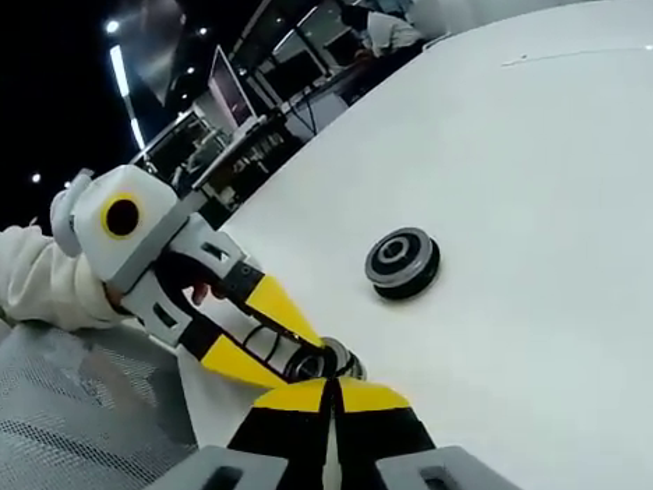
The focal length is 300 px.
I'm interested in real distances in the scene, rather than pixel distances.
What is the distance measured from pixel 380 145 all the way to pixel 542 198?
0.250 m

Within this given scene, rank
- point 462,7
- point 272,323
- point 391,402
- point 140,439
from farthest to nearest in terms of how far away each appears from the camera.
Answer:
point 462,7
point 140,439
point 272,323
point 391,402

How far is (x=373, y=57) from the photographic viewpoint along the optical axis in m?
1.762

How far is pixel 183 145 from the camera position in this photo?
3.816 meters

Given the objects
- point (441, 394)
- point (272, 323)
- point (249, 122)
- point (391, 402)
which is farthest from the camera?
point (249, 122)

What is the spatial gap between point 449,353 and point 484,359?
0.056ft

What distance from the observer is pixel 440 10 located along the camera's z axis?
1.449 meters

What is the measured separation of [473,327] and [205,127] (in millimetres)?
4869

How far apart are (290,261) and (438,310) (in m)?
0.165

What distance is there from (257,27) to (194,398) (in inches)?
192.12

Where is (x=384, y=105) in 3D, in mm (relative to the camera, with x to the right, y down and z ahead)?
(112, -267, 516)

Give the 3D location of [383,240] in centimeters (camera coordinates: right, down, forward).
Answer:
(3.4, -0.2, 17.7)

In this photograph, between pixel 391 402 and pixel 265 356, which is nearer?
pixel 391 402

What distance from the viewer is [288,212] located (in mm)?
388

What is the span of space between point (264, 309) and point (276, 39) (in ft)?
15.377

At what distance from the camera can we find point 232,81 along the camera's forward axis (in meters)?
0.681

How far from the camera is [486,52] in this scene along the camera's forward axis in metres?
0.417

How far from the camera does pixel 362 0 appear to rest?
175.7cm

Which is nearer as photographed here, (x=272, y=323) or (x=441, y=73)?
(x=272, y=323)

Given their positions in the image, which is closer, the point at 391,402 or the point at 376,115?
the point at 391,402

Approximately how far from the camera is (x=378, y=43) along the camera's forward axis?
1.655m

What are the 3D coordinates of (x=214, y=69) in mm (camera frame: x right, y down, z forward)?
(-333, -523, 722)

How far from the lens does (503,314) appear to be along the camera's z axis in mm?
112
